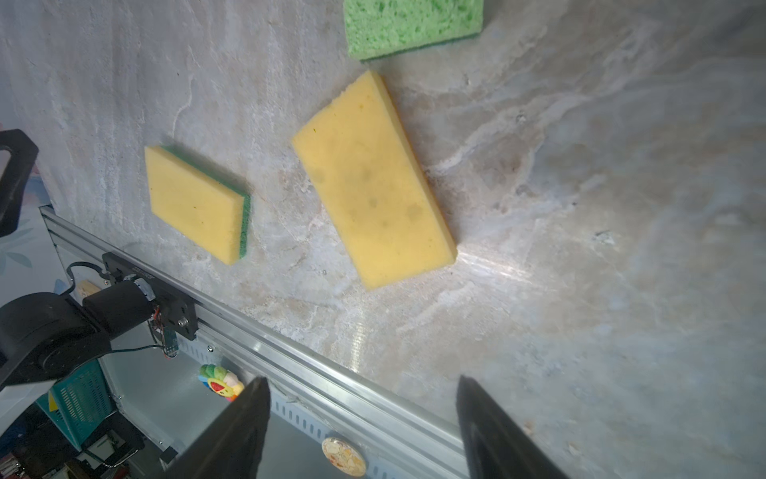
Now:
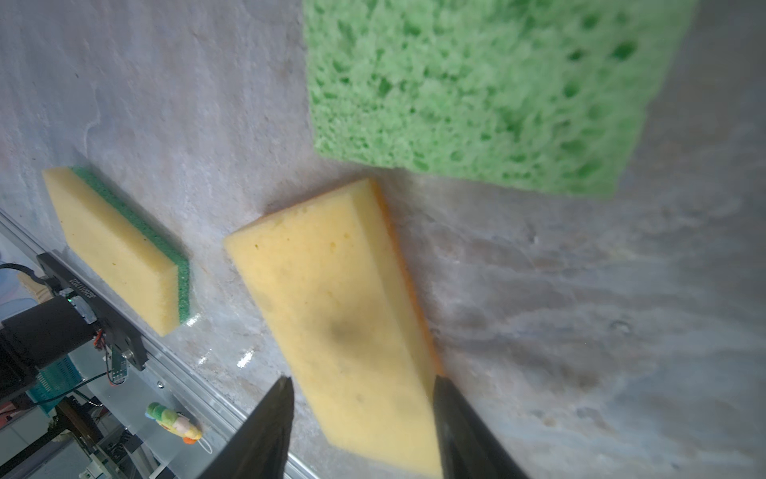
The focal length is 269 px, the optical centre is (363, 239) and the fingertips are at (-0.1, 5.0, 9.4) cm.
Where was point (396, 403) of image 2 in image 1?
[408, 213]
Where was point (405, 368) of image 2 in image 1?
[411, 177]
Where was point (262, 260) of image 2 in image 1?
[317, 139]
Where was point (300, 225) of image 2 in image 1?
[341, 101]
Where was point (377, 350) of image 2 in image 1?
[393, 172]
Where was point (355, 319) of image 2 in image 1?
[378, 155]
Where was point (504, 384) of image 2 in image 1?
[473, 193]
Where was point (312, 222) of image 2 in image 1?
[349, 95]
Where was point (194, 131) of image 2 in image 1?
[264, 86]
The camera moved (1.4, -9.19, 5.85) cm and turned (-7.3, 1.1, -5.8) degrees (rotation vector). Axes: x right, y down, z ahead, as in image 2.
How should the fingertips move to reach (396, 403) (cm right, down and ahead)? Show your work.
Same point in image 1: (408, 213)
Lens distortion: small
With the camera's turn undone = (408, 213) rotated by (7.3, -1.1, 5.8) degrees = (408, 183)
Shift in y = 183 - 403 = -220 px
Pixels from centre = 183 - 239 = -56 px
Depth = (focal length × move down - pixels from centre × move ahead) / shift = (269 × (-9.19) - (-56) × 5.85) / (-220) = (-2472.11 - (-327.6)) / (-220) = -2144.51 / (-220) = 9.7 cm
Right of the camera ≈ 1.2 cm
Down from the camera ≈ 5.6 cm
Offset = (right, down, depth) - fingertips = (1.2, 5.6, 9.7) - (-0.1, 5.0, 9.4) = (1.3, 0.6, 0.3) cm
Would the fingertips close on that exact spot? yes
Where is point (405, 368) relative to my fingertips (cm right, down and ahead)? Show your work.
Same point in image 1: (411, 177)
Lens distortion: small
With the camera's turn undone = (411, 177) rotated by (7.3, -1.1, 5.8) degrees = (415, 145)
Shift in y = 145 - 368 = -223 px
Pixels from centre = 145 - 239 = -94 px
Depth = (focal length × move down - pixels from centre × move ahead) / shift = (269 × (-9.19) - (-94) × 5.85) / (-223) = (-2472.11 - (-549.9)) / (-223) = -1922.21 / (-223) = 8.6 cm
Right of the camera ≈ 1.4 cm
Down from the camera ≈ 3.9 cm
Offset = (right, down, depth) - fingertips = (1.4, 3.9, 8.6) - (-0.1, 5.0, 9.4) = (1.5, -1.1, -0.8) cm
Would the fingertips close on that exact spot? maybe
